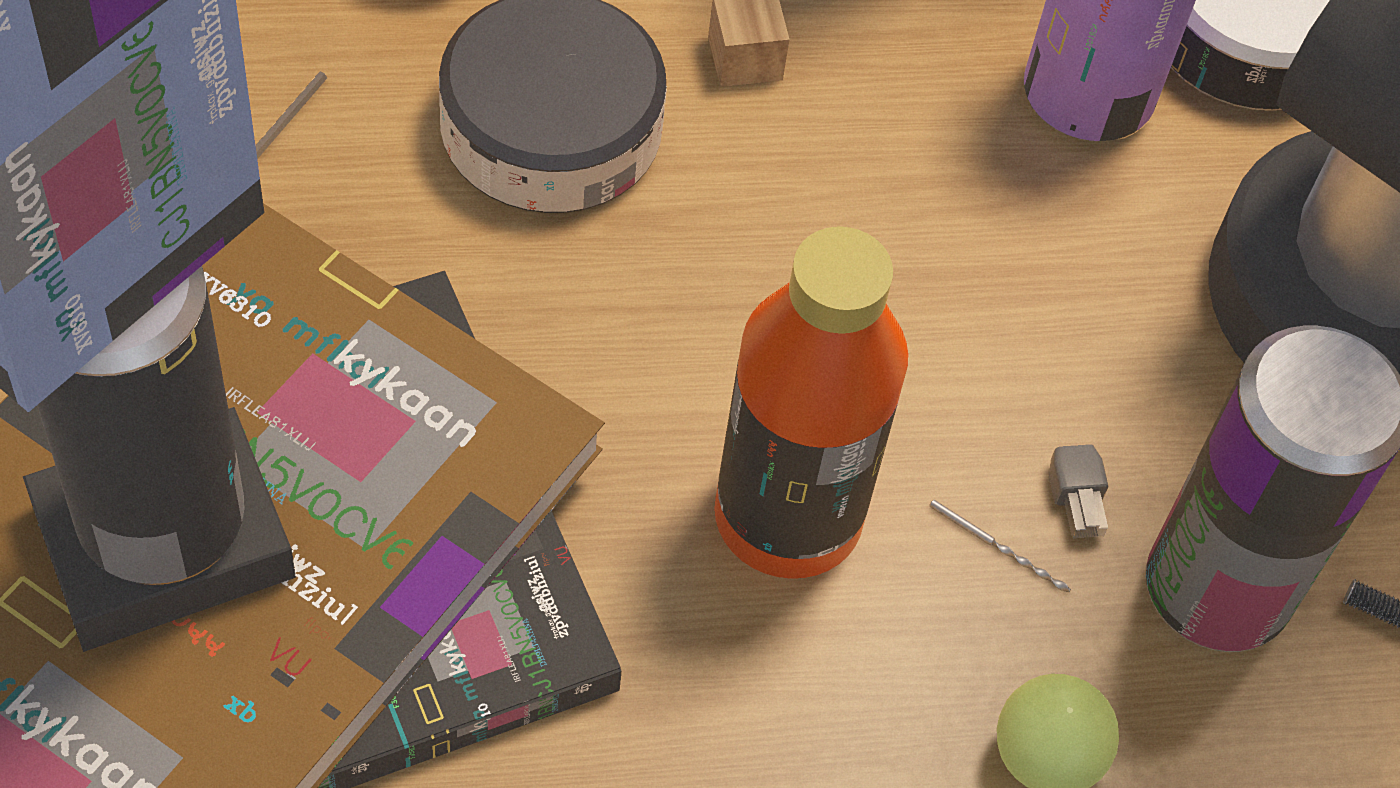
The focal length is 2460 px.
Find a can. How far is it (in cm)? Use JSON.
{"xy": [1275, 486], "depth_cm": 75.2}
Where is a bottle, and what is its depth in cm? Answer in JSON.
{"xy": [812, 409], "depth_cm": 75.8}
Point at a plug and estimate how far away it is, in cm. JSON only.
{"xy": [1080, 488], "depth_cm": 86.5}
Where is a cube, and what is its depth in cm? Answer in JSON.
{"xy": [748, 41], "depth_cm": 94.1}
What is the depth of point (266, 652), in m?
0.78
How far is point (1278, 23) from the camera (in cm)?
95.3
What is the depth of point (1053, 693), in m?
0.80
